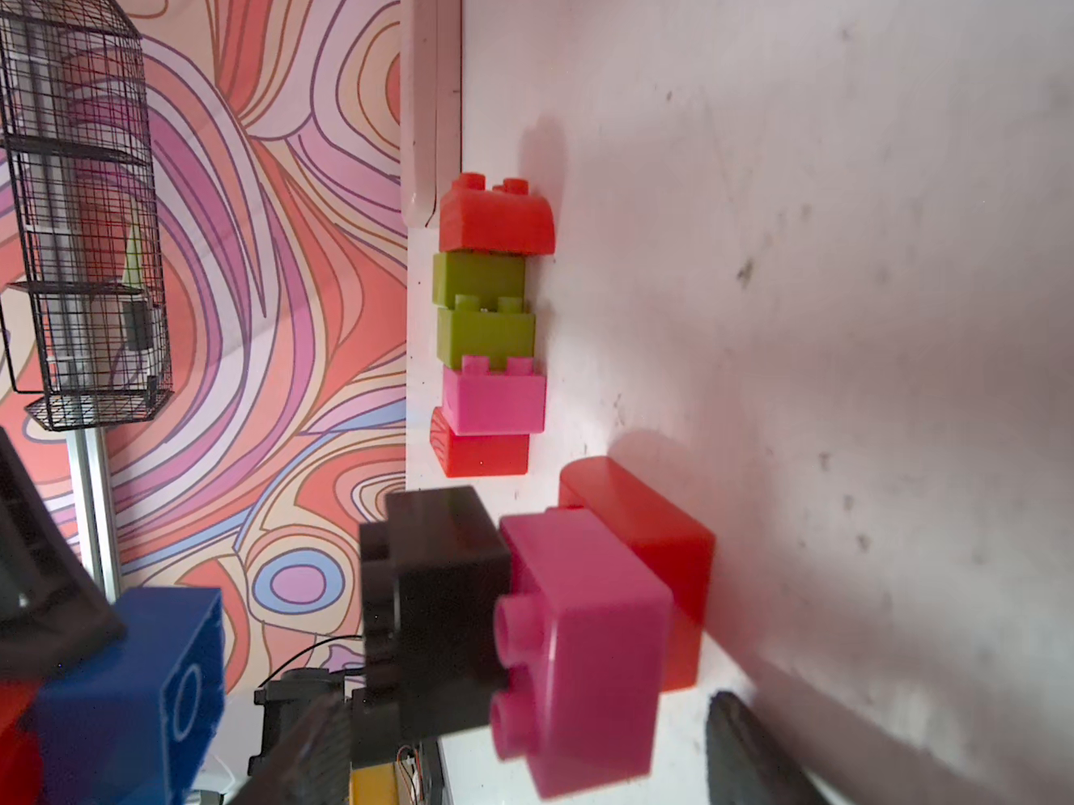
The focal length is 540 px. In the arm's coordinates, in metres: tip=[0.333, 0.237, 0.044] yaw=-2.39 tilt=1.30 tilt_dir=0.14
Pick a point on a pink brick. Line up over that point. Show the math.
Pink brick: at (579, 643)
Spot straight below the gripper: (535, 723)
Offset right in the picture ≈ 0.015 m
Offset up in the picture ≈ 0.016 m
Picture right, in the arm's axes = (cos(yaw), sin(yaw)) = (cos(-2.39), sin(-2.39)) = (-0.731, -0.683)
Picture up, in the arm's axes = (-sin(yaw), cos(yaw)) = (0.683, -0.731)
Move = offset right * picture right + offset up * picture up = 0.015 * (-0.731, -0.683) + 0.016 * (0.683, -0.731) = (0.000, -0.022) m
New position = tip + move = (0.333, 0.237) + (0.000, -0.022) = (0.333, 0.215) m
Length of the move = sqrt(0.000^2 + (-0.022)^2) = 0.022 m
Lined up to begin with (within 0.02 m)? 0.022 >= 0.02, so no
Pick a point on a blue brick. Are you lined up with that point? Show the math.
Blue brick: at (133, 718)
Spot straight below the gripper: (535, 723)
Offset right in the picture ≈ -0.023 m
Offset up in the picture ≈ -0.001 m
Picture right, in the arm's axes = (cos(yaw), sin(yaw)) = (cos(-2.39), sin(-2.39)) = (-0.731, -0.683)
Picture up, in the arm's axes = (-sin(yaw), cos(yaw)) = (0.683, -0.731)
Move = offset right * picture right + offset up * picture up = -0.023 * (-0.731, -0.683) + (-0.001) * (0.683, -0.731) = (0.016, 0.016) m
New position = tip + move = (0.333, 0.237) + (0.016, 0.016) = (0.349, 0.253) m
Length of the move = sqrt(0.016^2 + 0.016^2) = 0.023 m
Lined up (within 0.02 m)? 0.023 >= 0.02, so no
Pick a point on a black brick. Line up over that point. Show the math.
Black brick: at (444, 593)
Spot straight below the gripper: (535, 723)
Offset right in the picture ≈ -0.004 m
Offset up in the picture ≈ 0.021 m
Picture right, in the arm's axes = (cos(yaw), sin(yaw)) = (cos(-2.39), sin(-2.39)) = (-0.731, -0.683)
Picture up, in the arm's axes = (-sin(yaw), cos(yaw)) = (0.683, -0.731)
Move = offset right * picture right + offset up * picture up = -0.004 * (-0.731, -0.683) + 0.021 * (0.683, -0.731) = (0.017, -0.013) m
New position = tip + move = (0.333, 0.237) + (0.017, -0.013) = (0.350, 0.224) m
Length of the move = sqrt(0.017^2 + (-0.013)^2) = 0.021 m
Lined up to begin with (within 0.02 m)? 0.021 >= 0.02, so no
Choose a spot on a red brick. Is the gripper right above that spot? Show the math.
Red brick: at (663, 550)
Spot straight below the gripper: (535, 723)
Offset right in the picture ≈ 0.003 m
Offset up in the picture ≈ 0.028 m
Picture right, in the arm's axes = (cos(yaw), sin(yaw)) = (cos(-2.39), sin(-2.39)) = (-0.731, -0.683)
Picture up, in the arm's axes = (-sin(yaw), cos(yaw)) = (0.683, -0.731)
Move = offset right * picture right + offset up * picture up = 0.003 * (-0.731, -0.683) + 0.028 * (0.683, -0.731) = (0.017, -0.023) m
New position = tip + move = (0.333, 0.237) + (0.017, -0.023) = (0.350, 0.214) m
Length of the move = sqrt(0.017^2 + (-0.023)^2) = 0.029 m
Lined up (within 0.02 m)? 0.029 >= 0.02, so no
